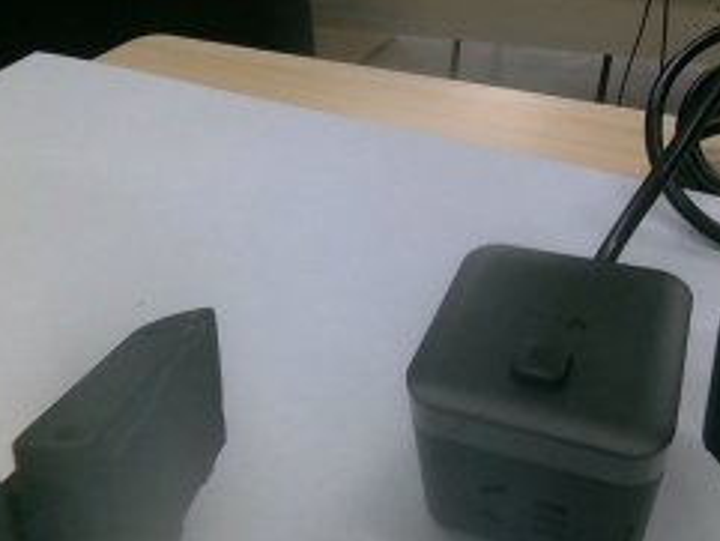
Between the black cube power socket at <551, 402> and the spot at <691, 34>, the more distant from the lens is the spot at <691, 34>.
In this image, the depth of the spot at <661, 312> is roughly six inches.
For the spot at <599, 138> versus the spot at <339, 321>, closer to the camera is the spot at <339, 321>.
